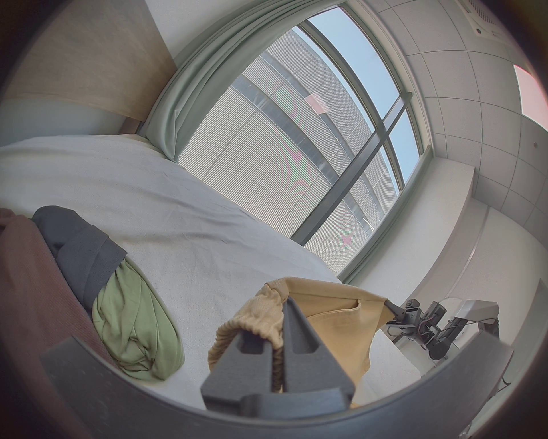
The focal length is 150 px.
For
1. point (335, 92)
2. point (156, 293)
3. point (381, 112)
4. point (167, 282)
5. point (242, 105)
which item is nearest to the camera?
point (156, 293)

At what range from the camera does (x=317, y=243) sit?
1.562 metres

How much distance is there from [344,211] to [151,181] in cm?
162.9

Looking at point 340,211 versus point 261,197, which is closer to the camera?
point 261,197

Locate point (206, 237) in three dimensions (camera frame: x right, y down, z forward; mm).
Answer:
(-197, 52, 410)

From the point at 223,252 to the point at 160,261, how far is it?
19.7 cm

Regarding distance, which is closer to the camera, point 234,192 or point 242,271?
point 242,271

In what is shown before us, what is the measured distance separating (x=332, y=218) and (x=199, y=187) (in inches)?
50.18

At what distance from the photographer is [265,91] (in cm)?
86.7

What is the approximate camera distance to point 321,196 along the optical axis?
146.9 cm

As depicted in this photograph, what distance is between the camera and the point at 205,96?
66.6cm

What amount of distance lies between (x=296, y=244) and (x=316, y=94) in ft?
4.390

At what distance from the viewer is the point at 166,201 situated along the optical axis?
0.393 m

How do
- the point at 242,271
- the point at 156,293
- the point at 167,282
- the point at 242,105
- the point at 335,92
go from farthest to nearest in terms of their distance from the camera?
1. the point at 335,92
2. the point at 242,105
3. the point at 242,271
4. the point at 167,282
5. the point at 156,293

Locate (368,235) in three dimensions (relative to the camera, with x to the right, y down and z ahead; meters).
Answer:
(1.316, 0.214, 1.842)

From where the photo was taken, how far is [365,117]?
4.135 ft

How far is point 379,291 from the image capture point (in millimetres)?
1540

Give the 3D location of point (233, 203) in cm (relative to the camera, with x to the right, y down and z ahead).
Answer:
(-27.5, -11.3, 99.8)

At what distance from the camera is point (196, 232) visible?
0.388m

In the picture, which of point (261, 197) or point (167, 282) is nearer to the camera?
point (167, 282)

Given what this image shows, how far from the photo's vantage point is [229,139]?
3.070 ft

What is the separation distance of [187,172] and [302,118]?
97.0 cm

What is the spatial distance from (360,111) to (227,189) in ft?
5.208
